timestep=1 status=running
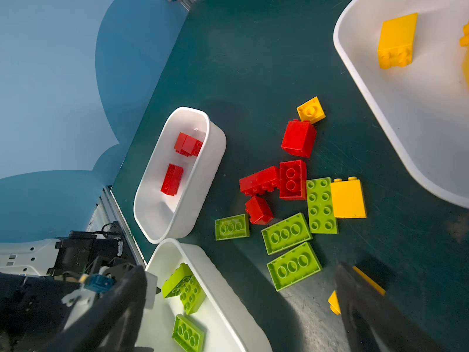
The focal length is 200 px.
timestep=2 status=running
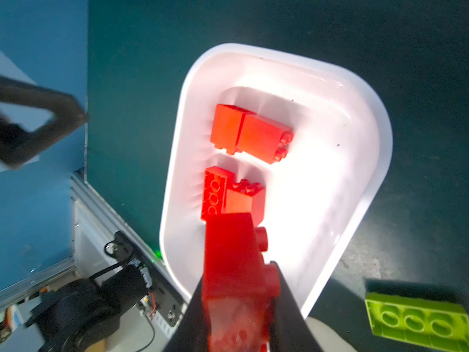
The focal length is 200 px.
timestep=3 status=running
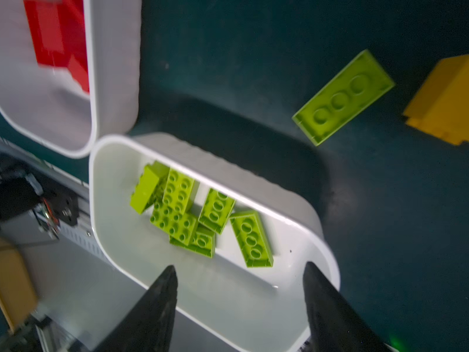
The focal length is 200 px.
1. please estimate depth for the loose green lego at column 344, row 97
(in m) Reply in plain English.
0.149 m or so.
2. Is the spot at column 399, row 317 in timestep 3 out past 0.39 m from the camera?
no
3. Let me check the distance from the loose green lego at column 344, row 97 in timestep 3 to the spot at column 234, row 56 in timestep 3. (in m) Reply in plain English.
Roughly 0.098 m in a straight line.
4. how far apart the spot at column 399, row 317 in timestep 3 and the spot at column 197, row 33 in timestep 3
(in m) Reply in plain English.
Approximately 0.330 m.
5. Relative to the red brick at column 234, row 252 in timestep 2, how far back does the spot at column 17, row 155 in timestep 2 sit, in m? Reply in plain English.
Depth difference is 0.033 m.
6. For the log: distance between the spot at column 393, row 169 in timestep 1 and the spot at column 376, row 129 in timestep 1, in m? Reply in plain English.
Looks like 0.049 m.
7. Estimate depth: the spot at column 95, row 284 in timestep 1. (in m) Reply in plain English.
0.224 m.
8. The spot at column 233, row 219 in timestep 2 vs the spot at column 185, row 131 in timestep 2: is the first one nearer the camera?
yes
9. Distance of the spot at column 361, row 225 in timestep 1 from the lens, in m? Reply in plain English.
Estimated at 0.227 m.
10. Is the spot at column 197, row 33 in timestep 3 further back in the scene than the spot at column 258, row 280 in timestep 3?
no
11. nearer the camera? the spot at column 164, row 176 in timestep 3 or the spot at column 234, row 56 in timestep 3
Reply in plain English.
Closer: the spot at column 234, row 56 in timestep 3
